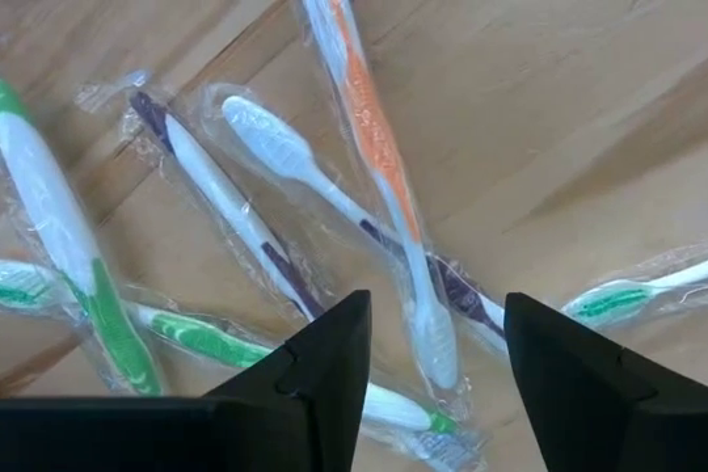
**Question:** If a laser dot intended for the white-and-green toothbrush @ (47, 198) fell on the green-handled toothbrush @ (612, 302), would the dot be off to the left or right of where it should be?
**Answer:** Right.

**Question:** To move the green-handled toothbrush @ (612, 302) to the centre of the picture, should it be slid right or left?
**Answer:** Left.

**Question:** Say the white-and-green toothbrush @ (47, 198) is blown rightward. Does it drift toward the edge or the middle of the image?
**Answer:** The middle.

